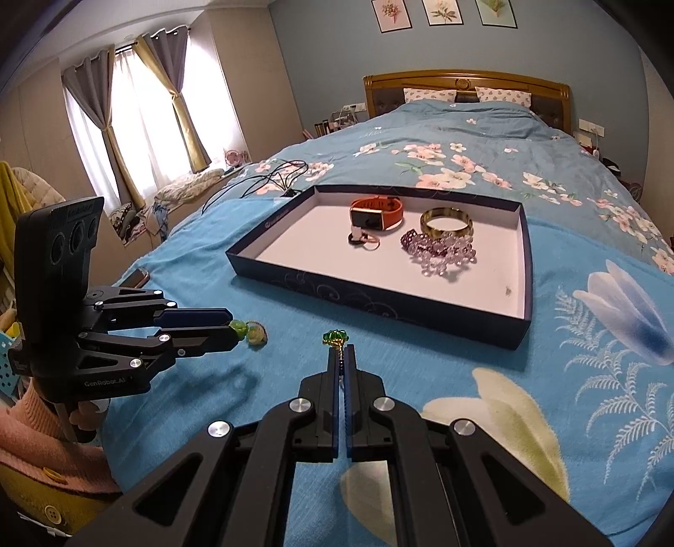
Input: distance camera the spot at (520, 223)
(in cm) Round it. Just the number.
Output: 23
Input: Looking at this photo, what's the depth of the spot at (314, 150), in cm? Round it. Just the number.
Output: 112
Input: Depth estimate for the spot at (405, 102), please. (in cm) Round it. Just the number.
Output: 166
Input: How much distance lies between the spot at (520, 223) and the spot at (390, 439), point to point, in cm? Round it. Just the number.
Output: 28
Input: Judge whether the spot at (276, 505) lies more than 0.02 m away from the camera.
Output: Yes
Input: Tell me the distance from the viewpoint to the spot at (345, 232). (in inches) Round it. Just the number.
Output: 12
